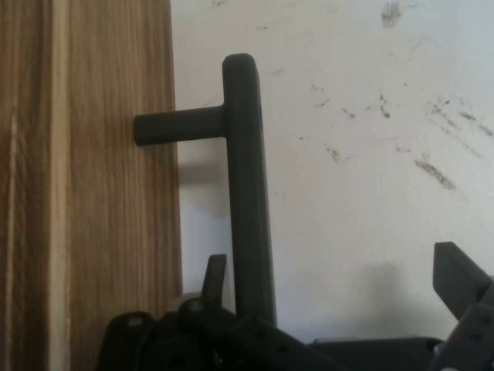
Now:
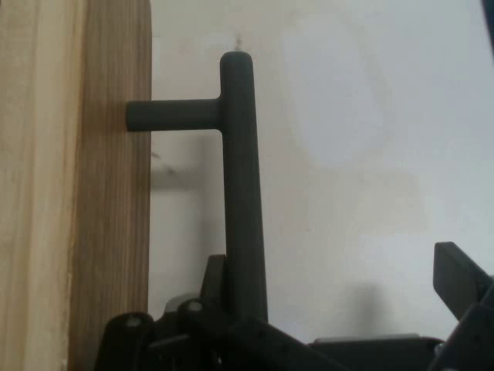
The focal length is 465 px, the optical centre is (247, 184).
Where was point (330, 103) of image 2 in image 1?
out of view
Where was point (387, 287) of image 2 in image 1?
out of view
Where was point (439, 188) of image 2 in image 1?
out of view
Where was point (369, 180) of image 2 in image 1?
out of view
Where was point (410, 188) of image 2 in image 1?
out of view
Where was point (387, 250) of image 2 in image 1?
out of view
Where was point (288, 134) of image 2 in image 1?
out of view
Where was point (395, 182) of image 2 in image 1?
out of view
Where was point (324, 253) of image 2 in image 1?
out of view
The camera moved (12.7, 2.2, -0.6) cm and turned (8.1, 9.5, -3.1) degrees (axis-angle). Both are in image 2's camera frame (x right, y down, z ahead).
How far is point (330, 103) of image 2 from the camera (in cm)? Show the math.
Same point in image 1: out of view, so can't triangulate
Depth by eye ≈ 27.9 cm
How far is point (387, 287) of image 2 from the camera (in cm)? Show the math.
Same point in image 1: out of view, so can't triangulate
Depth by eye ≈ 24.4 cm
